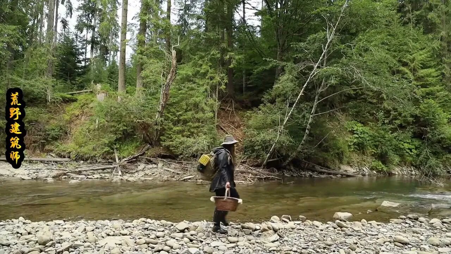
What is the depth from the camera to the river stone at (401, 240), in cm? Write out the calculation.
Edges: (393, 237), (408, 242)
True size across the line of sight: about 27.7 cm
Size in the image = sqrt((408 - 393)^2 + (242 - 237)^2) = 16 px
Focal length: about 270 px
Distance = focal length * true size / size in the image = 270 * 27.7 / 16 = 467.4 cm
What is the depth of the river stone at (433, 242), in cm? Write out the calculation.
Edges: (428, 239), (440, 244)
True size across the line of sight: about 21.9 cm
Size in the image = sqrt((440 - 428)^2 + (244 - 239)^2) = 13 px
Distance = focal length * true size / size in the image = 270 * 21.9 / 13 = 454.8 cm
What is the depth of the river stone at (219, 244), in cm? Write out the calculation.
Edges: (210, 245), (226, 243)
True size across the line of sight: about 24.7 cm
Size in the image = sqrt((226 - 210)^2 + (245 - 243)^2) = 16 px
Distance = focal length * true size / size in the image = 270 * 24.7 / 16 = 416.8 cm
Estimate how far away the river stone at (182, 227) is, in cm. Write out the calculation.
Edges: (175, 226), (188, 226)
True size across the line of sight: about 24.0 cm
Size in the image = 188 - 175 = 13 px
Distance = focal length * true size / size in the image = 270 * 24.0 / 13 = 498.5 cm
